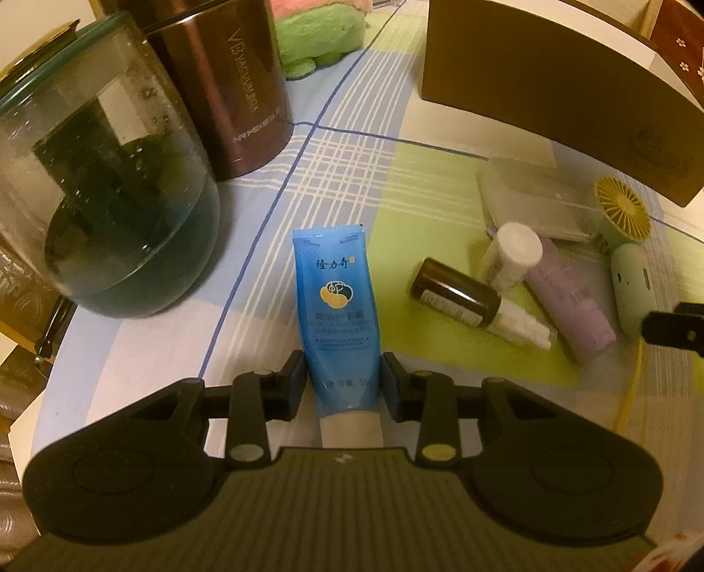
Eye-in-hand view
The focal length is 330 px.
[request] The spot at (379, 208) is how far from the camera in cm?
[reply] 22.0 cm
[request] From where this photo was taken, how far away is the spot at (121, 460) in cm?
[reply] 4.8 cm
[request] depth from camera for the spot at (316, 207)
(Unit: cm)
[reply] 22.3 cm
[request] What is the Euclidean distance between the spot at (519, 273) and the spot at (316, 207) in cm?
[reply] 13.9 cm
[request] What's the length of the vector from the spot at (379, 208) to the spot at (391, 434) in cm?
[reply] 14.4 cm
